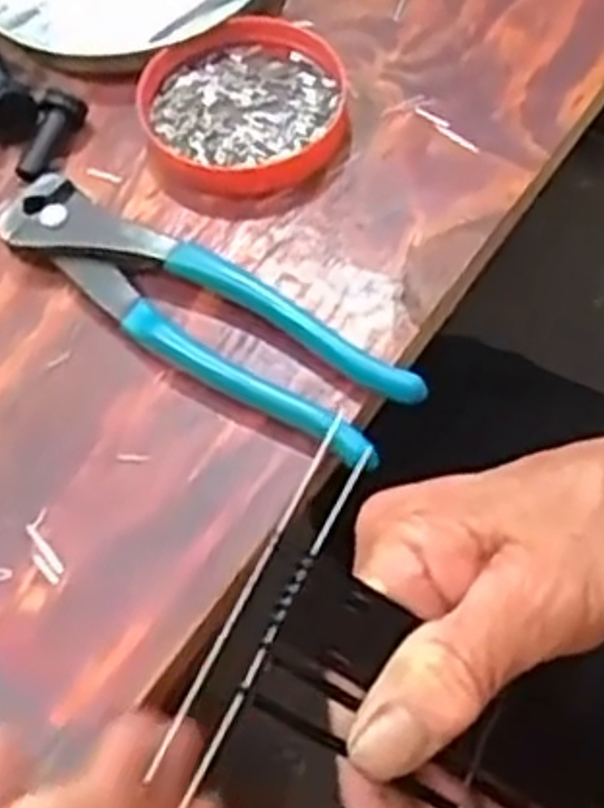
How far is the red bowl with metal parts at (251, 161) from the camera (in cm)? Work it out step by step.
Edges: (138, 108), (348, 108)
True size parallel to the image plane ≈ 8.3 cm
Apparent size = 348 − 138 = 210 px
Focal length ≈ 1140 px
Distance = focal length × true size / apparent size = 1140 × 8.3 / 210 = 45.1 cm
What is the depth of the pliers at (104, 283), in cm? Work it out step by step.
Edges: (0, 222), (376, 452)
True size parallel to the image plane ≈ 15.2 cm
Apparent size = √((376 − 0)² + (452 − 222)²) = 441 px
Distance = focal length × true size / apparent size = 1140 × 15.2 / 441 = 39.3 cm
